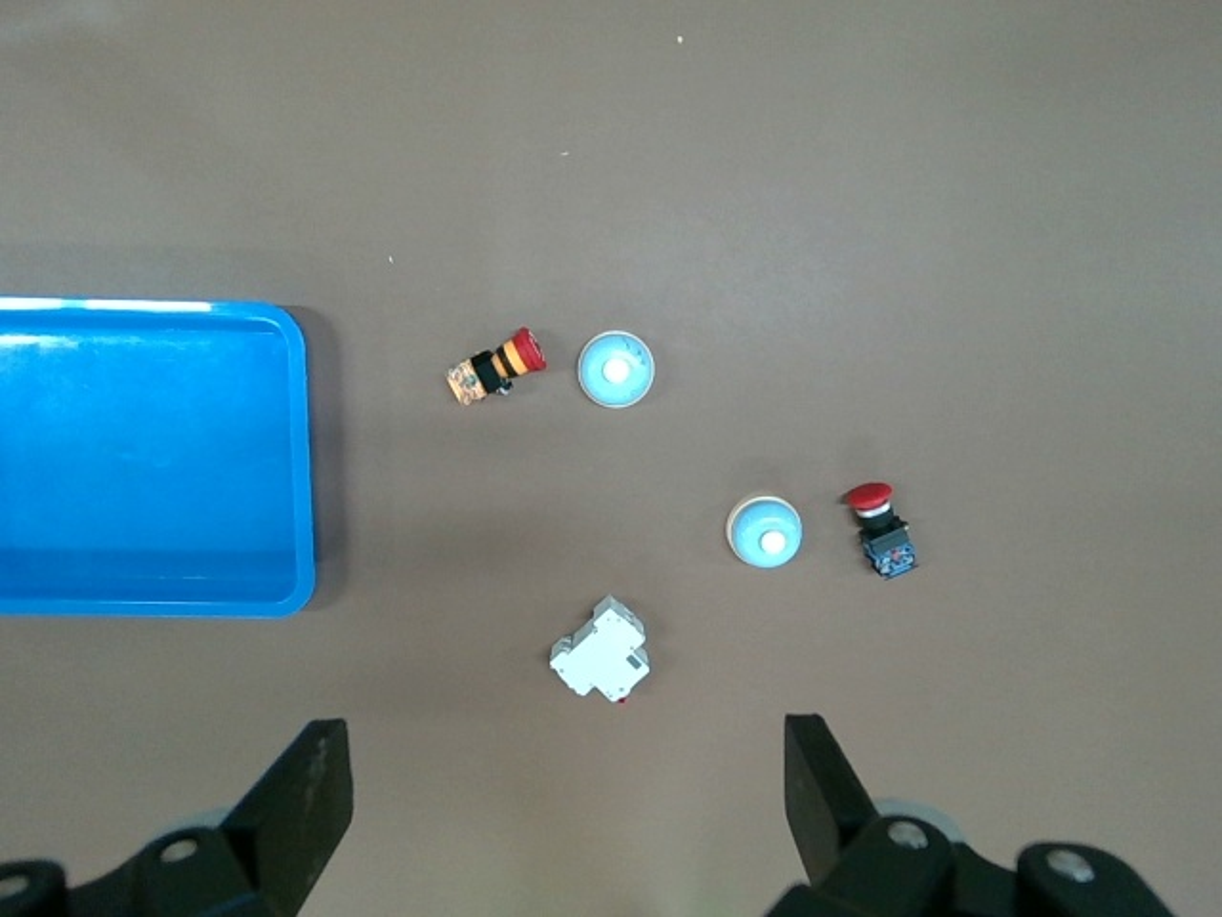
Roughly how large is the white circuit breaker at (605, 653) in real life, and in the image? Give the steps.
True size: about 8.3 cm
Opposite edges: (571, 688), (639, 621)
Size in the image = sqrt((639 - 571)^2 + (688 - 621)^2) = 95 px
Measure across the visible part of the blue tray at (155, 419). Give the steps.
True size: about 25.9 cm
Opposite edges: (157, 302), (157, 614)
Size in the image = 614 - 302 = 312 px
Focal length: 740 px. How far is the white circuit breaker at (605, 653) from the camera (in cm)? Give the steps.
Depth = focal length * true size / size in the image = 740 * 8.3 / 95 = 64.7 cm
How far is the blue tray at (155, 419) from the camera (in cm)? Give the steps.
Depth = focal length * true size / size in the image = 740 * 25.9 / 312 = 61.4 cm
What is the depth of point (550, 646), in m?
0.67
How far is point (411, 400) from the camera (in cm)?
62.7
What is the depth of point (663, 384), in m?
0.63
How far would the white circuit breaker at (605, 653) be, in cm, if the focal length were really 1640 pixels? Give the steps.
Depth = focal length * true size / size in the image = 1640 * 8.3 / 95 = 143.3 cm
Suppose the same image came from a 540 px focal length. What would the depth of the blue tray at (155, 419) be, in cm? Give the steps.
Depth = focal length * true size / size in the image = 540 * 25.9 / 312 = 44.8 cm
